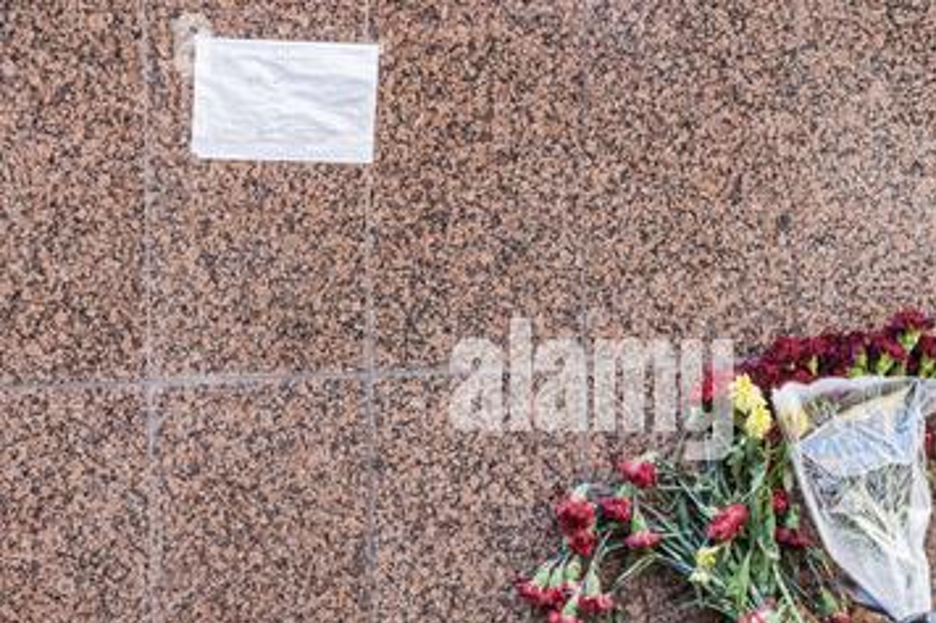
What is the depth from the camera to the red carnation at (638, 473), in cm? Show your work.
Opposite edges: (620, 472), (657, 472)
Actual span parallel to the image plane: about 8.5 cm
Apparent span = 657 - 620 = 37 px
Focal length: about 3700 px
Distance from the camera = focal length * actual span / apparent span = 3700 * 8.5 / 37 = 850.0 cm
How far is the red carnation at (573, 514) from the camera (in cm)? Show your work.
Opposite edges: (555, 516), (596, 516)
Actual span parallel to the image plane: about 9.3 cm
Apparent span = 596 - 555 = 41 px
Distance from the camera = focal length * actual span / apparent span = 3700 * 9.3 / 41 = 839.3 cm
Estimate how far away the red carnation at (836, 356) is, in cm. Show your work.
Opposite edges: (817, 354), (859, 354)
Actual span parallel to the image plane: about 9.7 cm
Apparent span = 859 - 817 = 42 px
Distance from the camera = focal length * actual span / apparent span = 3700 * 9.7 / 42 = 854.5 cm
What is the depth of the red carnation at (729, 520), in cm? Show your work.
Opposite edges: (743, 504), (712, 542)
Actual span parallel to the image plane: about 11.0 cm
Apparent span = sqrt((743 - 712)^2 + (542 - 504)^2) = 49 px
Distance from the camera = focal length * actual span / apparent span = 3700 * 11.0 / 49 = 830.6 cm
